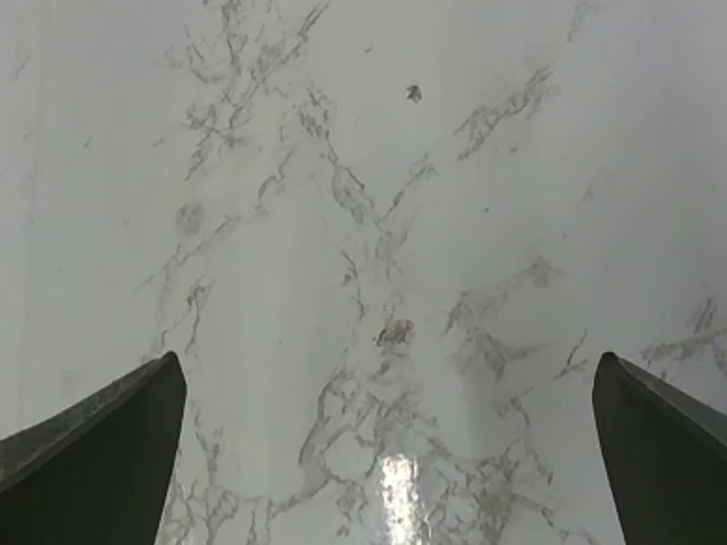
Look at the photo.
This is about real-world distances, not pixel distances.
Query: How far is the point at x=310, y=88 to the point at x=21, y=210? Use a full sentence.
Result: The vector from the point at x=310, y=88 to the point at x=21, y=210 has a length of 0.141 meters.
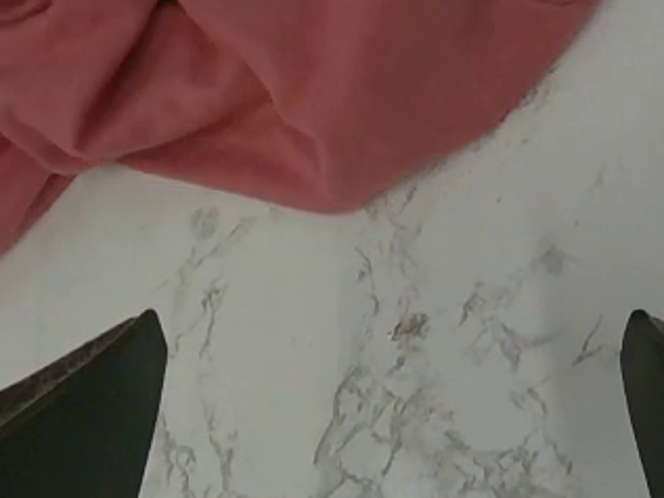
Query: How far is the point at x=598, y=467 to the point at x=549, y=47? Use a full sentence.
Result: The vector from the point at x=598, y=467 to the point at x=549, y=47 has a length of 0.129 meters.
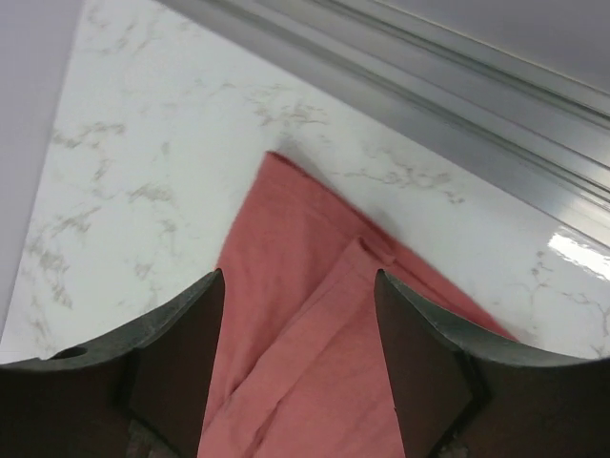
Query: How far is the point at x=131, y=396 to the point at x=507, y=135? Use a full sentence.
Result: The vector from the point at x=131, y=396 to the point at x=507, y=135 has a length of 0.225 meters.
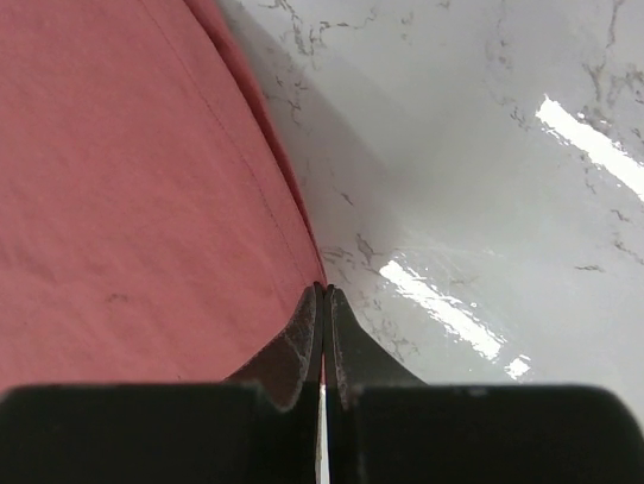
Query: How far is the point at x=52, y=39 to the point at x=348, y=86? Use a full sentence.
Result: The vector from the point at x=52, y=39 to the point at x=348, y=86 has a length of 0.136 meters.
